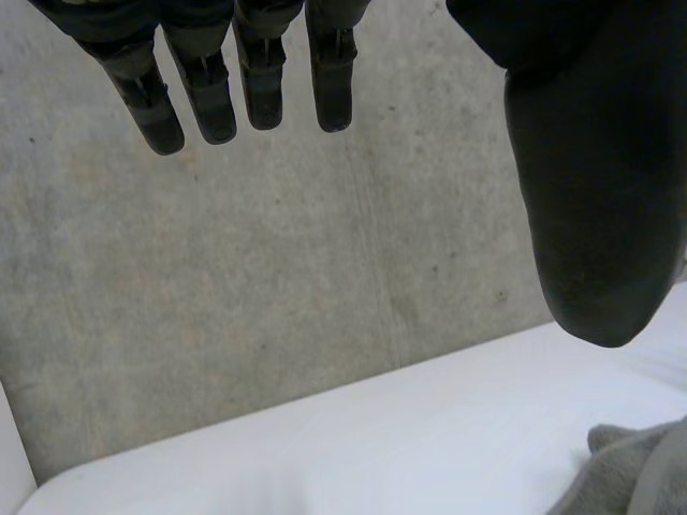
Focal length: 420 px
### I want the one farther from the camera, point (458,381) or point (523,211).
point (523,211)

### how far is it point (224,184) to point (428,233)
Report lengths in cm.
33.9

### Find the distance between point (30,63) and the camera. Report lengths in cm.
56.6

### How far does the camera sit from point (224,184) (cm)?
63.4

